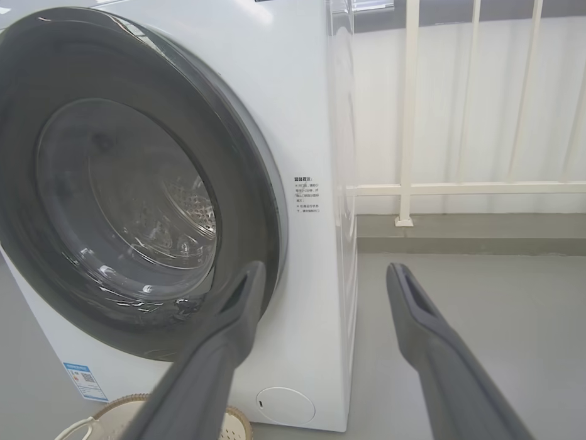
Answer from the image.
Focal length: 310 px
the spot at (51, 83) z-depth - 36.0cm
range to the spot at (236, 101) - 33.5cm
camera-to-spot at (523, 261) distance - 94.1cm
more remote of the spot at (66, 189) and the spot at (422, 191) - the spot at (422, 191)
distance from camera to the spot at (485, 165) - 104.9cm
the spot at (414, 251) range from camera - 107.3cm
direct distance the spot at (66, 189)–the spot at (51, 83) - 17.3cm
